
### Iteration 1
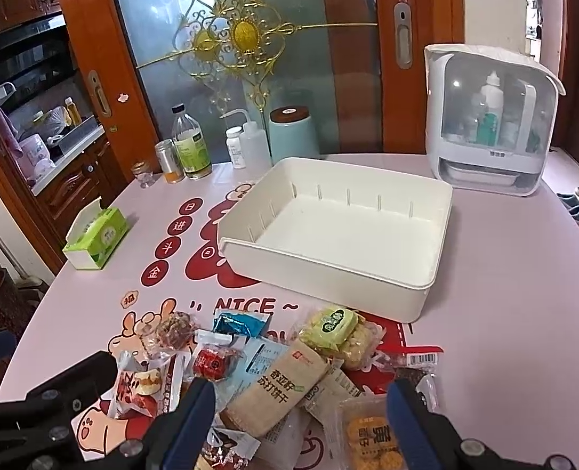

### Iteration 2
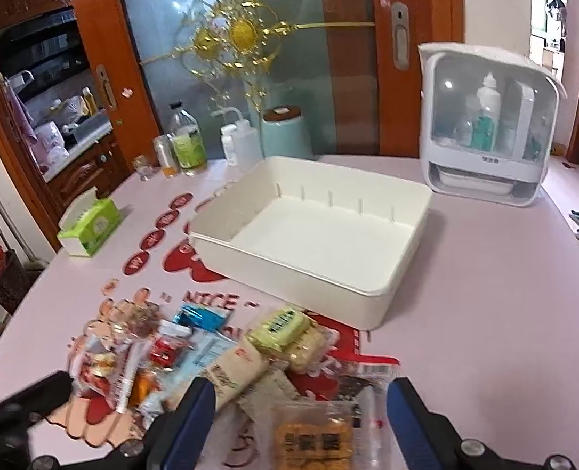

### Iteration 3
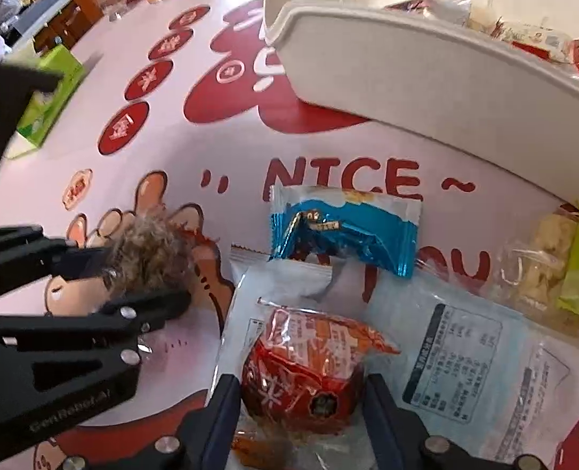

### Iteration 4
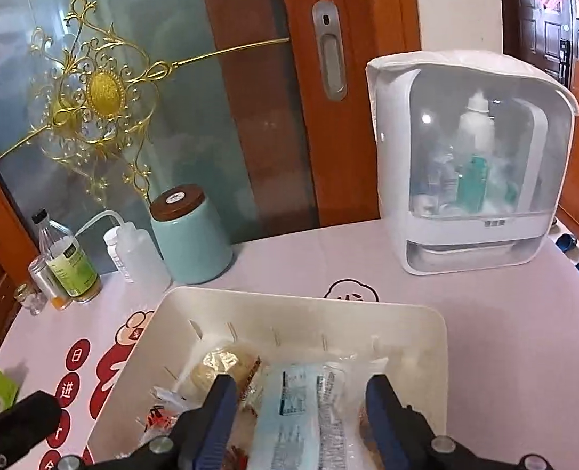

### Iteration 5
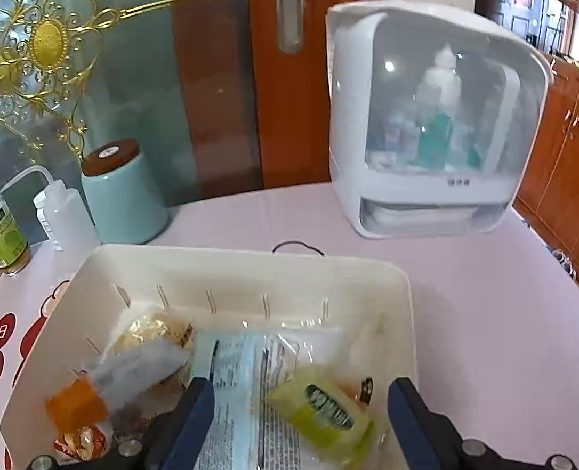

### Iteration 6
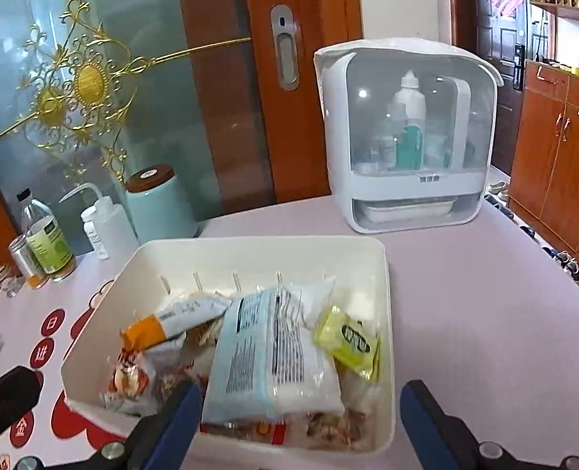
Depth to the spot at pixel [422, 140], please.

That's 44.5 centimeters.

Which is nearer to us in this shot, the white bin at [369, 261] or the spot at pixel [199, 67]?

It looks like the white bin at [369, 261] is nearer.

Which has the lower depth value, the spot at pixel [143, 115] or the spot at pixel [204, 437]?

Looks like the spot at pixel [204, 437].

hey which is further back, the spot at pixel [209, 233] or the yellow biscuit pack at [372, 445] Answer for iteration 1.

The spot at pixel [209, 233] sits farther back.

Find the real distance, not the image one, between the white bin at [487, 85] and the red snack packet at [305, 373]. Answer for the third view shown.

Best guess: 15.0 centimeters.

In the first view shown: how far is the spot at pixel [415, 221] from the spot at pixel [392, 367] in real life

That's roughly 28.6 centimeters.

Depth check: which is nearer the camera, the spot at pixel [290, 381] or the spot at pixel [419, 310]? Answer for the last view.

I'd say the spot at pixel [290, 381].

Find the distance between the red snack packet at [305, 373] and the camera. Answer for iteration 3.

Looks like 9.8 centimeters.

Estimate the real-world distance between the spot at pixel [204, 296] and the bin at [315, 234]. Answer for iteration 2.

Estimated: 20.8 centimeters.

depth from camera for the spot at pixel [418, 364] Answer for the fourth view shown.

Somewhere near 31.8 centimeters.

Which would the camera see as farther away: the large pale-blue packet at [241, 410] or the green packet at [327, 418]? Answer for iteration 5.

The large pale-blue packet is more distant.

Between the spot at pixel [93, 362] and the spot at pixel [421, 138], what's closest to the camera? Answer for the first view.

Looks like the spot at pixel [93, 362].

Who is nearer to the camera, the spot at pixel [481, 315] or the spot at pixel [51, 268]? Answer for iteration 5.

The nearer one is the spot at pixel [481, 315].

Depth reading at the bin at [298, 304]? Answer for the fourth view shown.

That's 33.2 centimeters.

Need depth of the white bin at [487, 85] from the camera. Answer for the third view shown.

Roughly 12.3 centimeters.

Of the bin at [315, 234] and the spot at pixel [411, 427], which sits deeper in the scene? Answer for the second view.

The bin at [315, 234].

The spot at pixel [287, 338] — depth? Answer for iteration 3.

I'd estimate 10.7 centimeters.

